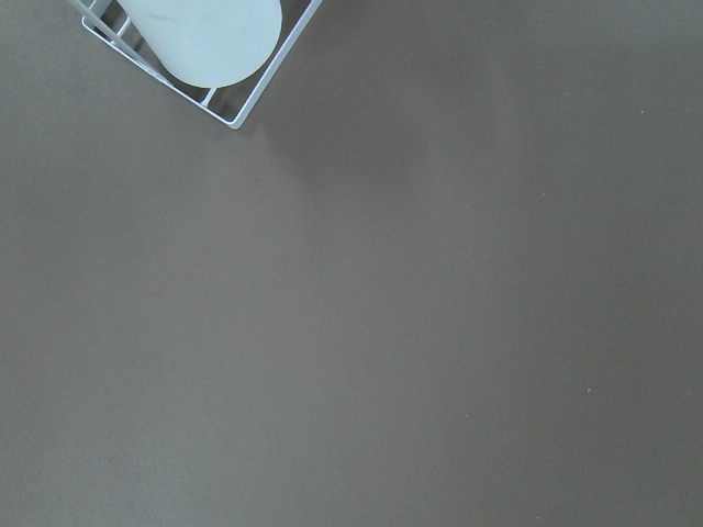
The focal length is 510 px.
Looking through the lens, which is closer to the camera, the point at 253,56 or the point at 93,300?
the point at 253,56

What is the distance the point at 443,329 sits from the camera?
0.375 m

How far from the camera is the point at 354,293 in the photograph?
0.376 m

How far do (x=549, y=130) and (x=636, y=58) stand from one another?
0.266 feet

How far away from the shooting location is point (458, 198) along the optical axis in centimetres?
37.2

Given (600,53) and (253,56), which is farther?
(600,53)

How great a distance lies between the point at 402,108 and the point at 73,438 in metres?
0.349

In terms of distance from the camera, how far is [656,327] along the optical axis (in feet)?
1.219

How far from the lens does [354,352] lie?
37.7 centimetres

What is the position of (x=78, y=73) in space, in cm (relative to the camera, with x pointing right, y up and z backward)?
(-20.2, 14.3, -37.6)

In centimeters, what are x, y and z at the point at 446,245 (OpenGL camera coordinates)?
(7.0, 1.5, -37.3)

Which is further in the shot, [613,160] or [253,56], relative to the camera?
[613,160]

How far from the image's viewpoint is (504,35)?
369 mm

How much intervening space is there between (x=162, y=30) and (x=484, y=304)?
269 mm

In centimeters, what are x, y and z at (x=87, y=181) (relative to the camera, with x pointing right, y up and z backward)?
(-19.6, 6.2, -37.8)

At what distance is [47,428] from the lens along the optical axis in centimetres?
38.4

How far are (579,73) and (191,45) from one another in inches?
10.70

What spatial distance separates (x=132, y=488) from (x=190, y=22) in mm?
329

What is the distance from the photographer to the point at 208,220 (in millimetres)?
377

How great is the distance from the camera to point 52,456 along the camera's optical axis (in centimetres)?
38.4

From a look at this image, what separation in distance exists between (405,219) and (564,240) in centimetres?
11.6
